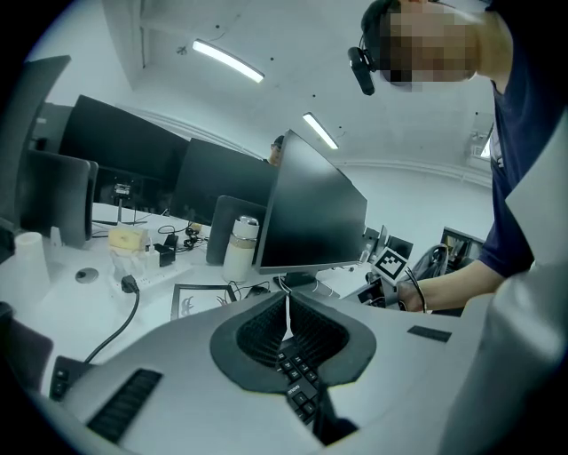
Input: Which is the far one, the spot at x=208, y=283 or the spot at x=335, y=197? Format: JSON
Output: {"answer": "spot at x=335, y=197"}
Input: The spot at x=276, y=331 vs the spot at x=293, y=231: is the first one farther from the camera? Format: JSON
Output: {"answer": false}
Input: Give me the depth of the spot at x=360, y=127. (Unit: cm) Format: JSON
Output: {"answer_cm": 244.9}
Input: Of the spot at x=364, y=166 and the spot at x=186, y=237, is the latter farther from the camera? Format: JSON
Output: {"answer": false}
